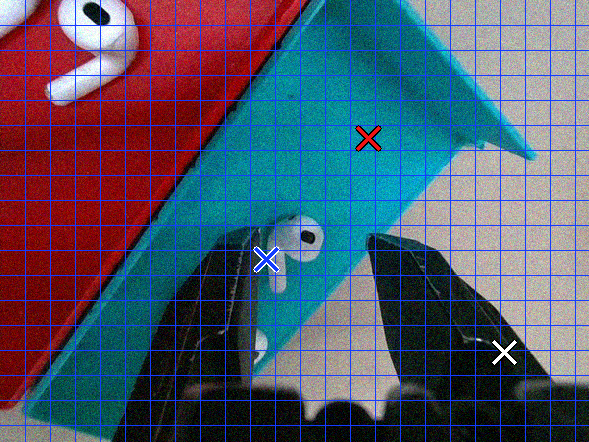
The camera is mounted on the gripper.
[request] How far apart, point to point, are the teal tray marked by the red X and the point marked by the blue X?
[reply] approx. 53 millimeters
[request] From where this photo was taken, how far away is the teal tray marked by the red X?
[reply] approx. 120 millimeters
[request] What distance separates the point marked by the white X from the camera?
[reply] approx. 62 millimeters
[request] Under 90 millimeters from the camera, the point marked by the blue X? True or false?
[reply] false
